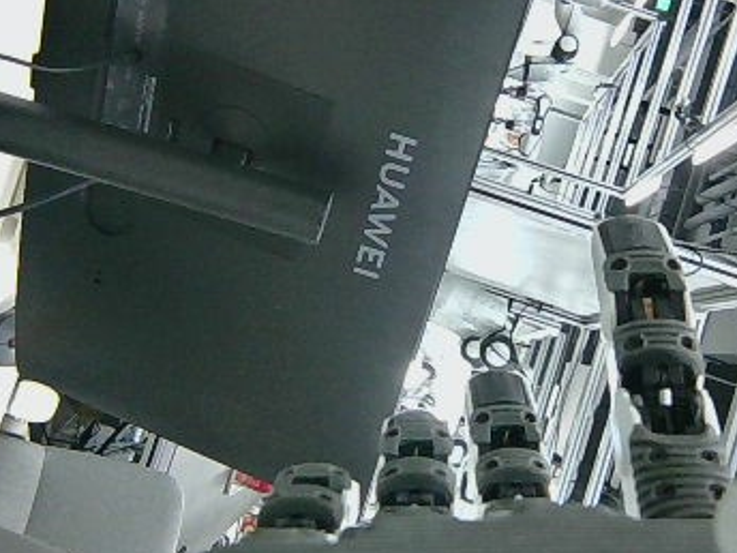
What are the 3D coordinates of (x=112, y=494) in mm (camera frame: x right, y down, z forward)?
(-424, 362, 1698)

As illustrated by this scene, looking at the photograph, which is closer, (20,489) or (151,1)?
(151,1)

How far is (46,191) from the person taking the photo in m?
0.733

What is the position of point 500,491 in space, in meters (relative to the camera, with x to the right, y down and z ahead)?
(0.028, 0.046, 0.212)

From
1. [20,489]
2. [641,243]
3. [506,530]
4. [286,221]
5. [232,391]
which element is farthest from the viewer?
[20,489]

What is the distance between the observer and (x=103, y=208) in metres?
0.735

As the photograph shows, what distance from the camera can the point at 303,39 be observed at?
0.642m

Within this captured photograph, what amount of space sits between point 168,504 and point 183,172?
1212 mm

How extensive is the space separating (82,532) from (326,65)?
4.123 feet

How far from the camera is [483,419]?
0.771ft

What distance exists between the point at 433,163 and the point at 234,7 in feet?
0.536

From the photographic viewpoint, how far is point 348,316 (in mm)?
701

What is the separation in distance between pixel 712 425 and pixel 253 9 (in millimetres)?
526

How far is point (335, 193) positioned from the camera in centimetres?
67.0

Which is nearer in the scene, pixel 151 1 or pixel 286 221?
pixel 286 221

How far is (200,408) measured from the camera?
77.4 centimetres

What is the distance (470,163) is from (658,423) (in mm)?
473

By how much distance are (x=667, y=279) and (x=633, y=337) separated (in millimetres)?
15

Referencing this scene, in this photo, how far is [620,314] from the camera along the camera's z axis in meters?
0.194

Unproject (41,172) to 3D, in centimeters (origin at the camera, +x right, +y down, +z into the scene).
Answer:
(-23.1, -7.4, 72.7)

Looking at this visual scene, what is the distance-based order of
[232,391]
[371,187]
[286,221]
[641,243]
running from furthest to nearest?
[232,391] → [371,187] → [286,221] → [641,243]

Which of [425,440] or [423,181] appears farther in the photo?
[423,181]

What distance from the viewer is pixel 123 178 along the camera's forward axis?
2.014 feet
